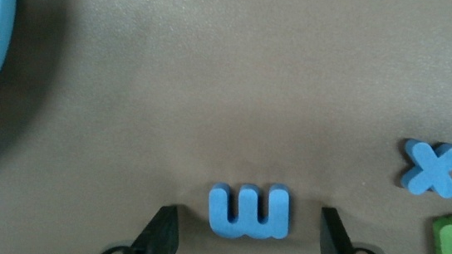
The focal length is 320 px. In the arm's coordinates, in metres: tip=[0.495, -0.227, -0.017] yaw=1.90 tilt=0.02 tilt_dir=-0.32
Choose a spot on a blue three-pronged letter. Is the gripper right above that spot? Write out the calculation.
Blue three-pronged letter: at (250, 211)
Going straight down, the gripper lands at: (248, 232)
Error right in the picture ≈ 0.002 m
Error up in the picture ≈ 0.018 m
Picture right, in the arm's axes = (cos(yaw), sin(yaw)) = (cos(1.90), sin(1.90)) = (-0.323, 0.946)
Picture up, in the arm's axes = (-sin(yaw), cos(yaw)) = (-0.946, -0.323)
Move = error right · picture right + error up · picture up = 0.002 · (-0.323, 0.946) + 0.018 · (-0.946, -0.323) = (-0.018, -0.004) m
New position = tip + move = (0.495, -0.227) + (-0.018, -0.004) = (0.477, -0.231) m
Distance to move = √((-0.018)² + (-0.004)²) = 0.018 m
Lined up (within 0.02 m)? 0.018 < 0.02, so yes
